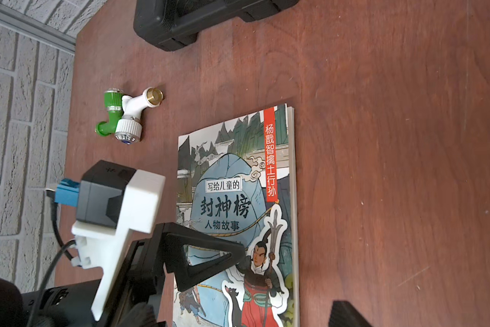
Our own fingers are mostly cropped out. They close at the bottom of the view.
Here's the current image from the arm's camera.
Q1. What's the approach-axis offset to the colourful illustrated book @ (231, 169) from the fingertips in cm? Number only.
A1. 20.1

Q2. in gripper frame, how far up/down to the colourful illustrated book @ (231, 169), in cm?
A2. 4.0 down

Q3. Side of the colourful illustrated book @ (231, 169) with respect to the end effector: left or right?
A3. left

